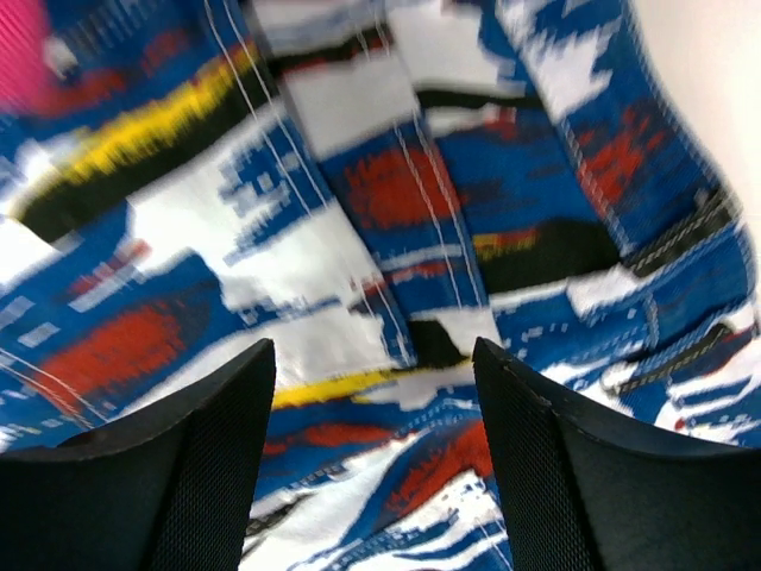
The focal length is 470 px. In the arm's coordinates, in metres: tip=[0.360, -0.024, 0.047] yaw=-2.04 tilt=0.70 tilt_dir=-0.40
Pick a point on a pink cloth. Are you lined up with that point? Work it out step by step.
Pink cloth: pixel (25, 76)
Spot straight below the gripper: (376, 333)
Offset right in the image ≈ -0.115 m
Offset up in the image ≈ 0.089 m
Image right, in the arm's axes = (cos(yaw), sin(yaw)) = (cos(-2.04), sin(-2.04)) = (-0.452, -0.892)
Image up, in the arm's axes = (-sin(yaw), cos(yaw)) = (0.892, -0.452)
Move = offset right × image right + offset up × image up = -0.115 × (-0.452, -0.892) + 0.089 × (0.892, -0.452) = (0.131, 0.062) m
New position = tip + move = (0.360, -0.024) + (0.131, 0.062) = (0.491, 0.038) m
Distance to move = √(0.131² + 0.062²) = 0.145 m
Lined up (within 0.02 m)? 0.145 ≥ 0.02, so no
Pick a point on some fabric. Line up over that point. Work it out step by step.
Fabric: pixel (371, 184)
Spot straight below the gripper: (376, 333)
Offset right in the image ≈ -0.001 m
Offset up in the image ≈ 0.052 m
Image right, in the arm's axes = (cos(yaw), sin(yaw)) = (cos(-2.04), sin(-2.04)) = (-0.452, -0.892)
Image up, in the arm's axes = (-sin(yaw), cos(yaw)) = (0.892, -0.452)
Move = offset right × image right + offset up × image up = -0.001 × (-0.452, -0.892) + 0.052 × (0.892, -0.452) = (0.047, -0.023) m
New position = tip + move = (0.360, -0.024) + (0.047, -0.023) = (0.407, -0.047) m
Distance to move = √(0.047² + (-0.023)²) = 0.052 m
Lined up before the move (within 0.02 m)? 0.052 ≥ 0.02, so no
